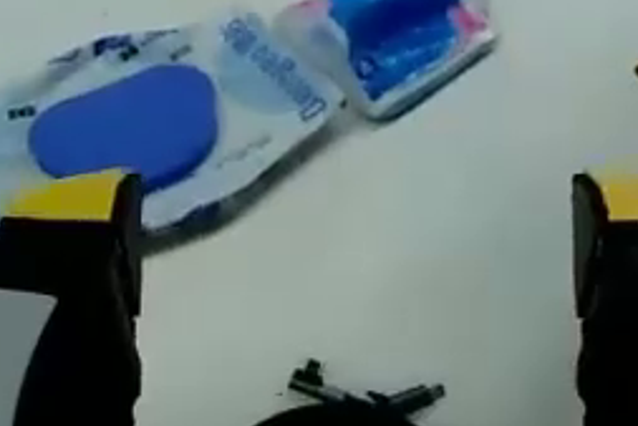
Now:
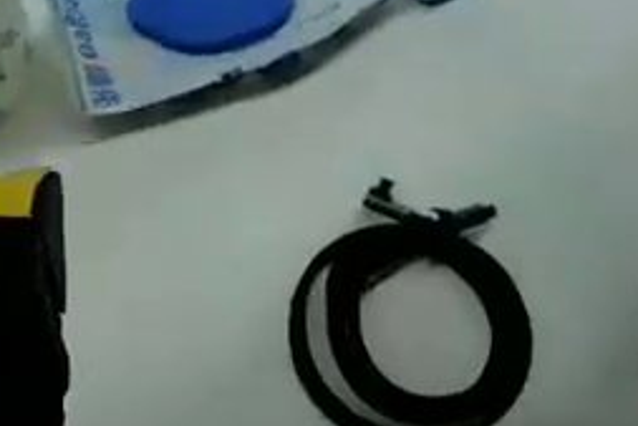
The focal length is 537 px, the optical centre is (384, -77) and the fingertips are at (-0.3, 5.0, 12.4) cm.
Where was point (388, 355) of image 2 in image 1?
out of view
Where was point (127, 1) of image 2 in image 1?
[30, 126]
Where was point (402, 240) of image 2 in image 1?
[334, 421]
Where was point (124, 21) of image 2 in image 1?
[26, 153]
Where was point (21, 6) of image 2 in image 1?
out of view
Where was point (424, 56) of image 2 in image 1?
[370, 186]
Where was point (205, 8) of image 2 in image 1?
[114, 139]
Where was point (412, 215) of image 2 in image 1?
[345, 398]
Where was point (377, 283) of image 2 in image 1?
out of view
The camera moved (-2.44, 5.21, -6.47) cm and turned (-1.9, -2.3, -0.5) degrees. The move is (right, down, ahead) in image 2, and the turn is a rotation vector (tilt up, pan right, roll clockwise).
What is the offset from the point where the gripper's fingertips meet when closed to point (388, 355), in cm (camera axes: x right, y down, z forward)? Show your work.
In image 1: out of view, so can't triangulate
Estimated depth ≈ 18.0 cm
Right of the camera ≈ 0.1 cm
Down from the camera ≈ 19.1 cm
From the fingertips = (right, down, depth) - fingertips = (0.1, 19.1, 18.0) - (-0.3, 5.0, 12.4) = (0.4, 14.1, 5.6) cm
Between the fingers? no
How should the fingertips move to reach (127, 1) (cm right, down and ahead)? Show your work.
In image 1: (30, 126)
Lens distortion: too large to triangulate
Estimated depth ≈ 30.9 cm
Right of the camera ≈ -16.3 cm
Down from the camera ≈ 4.9 cm
From the fingertips = (right, down, depth) - fingertips = (-16.3, 4.9, 30.9) - (-0.3, 5.0, 12.4) = (-16.0, -0.1, 18.5) cm
Between the fingers? no
